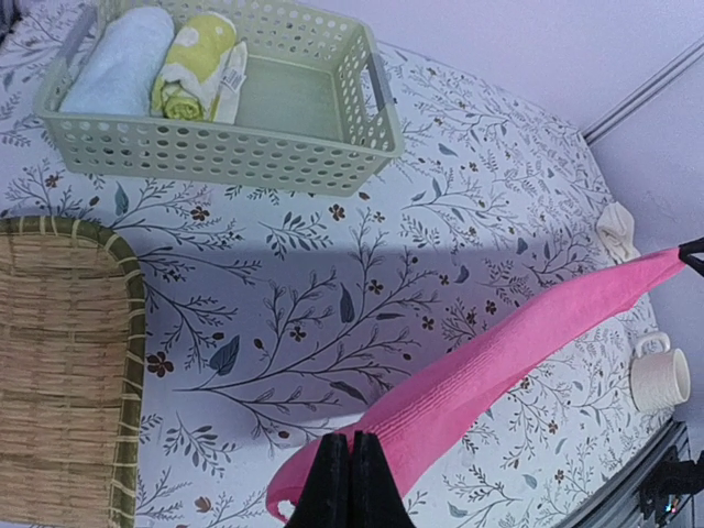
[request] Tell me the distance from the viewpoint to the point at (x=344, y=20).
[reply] 364 mm
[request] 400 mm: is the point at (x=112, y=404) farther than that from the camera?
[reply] No
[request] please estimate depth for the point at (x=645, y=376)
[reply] 451 mm
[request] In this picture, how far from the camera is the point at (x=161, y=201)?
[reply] 282 mm
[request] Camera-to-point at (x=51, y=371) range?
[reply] 191 mm
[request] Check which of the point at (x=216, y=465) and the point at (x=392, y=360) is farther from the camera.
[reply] The point at (x=392, y=360)
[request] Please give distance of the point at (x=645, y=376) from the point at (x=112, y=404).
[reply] 683 mm
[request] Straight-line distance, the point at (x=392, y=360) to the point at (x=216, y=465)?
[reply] 169 mm
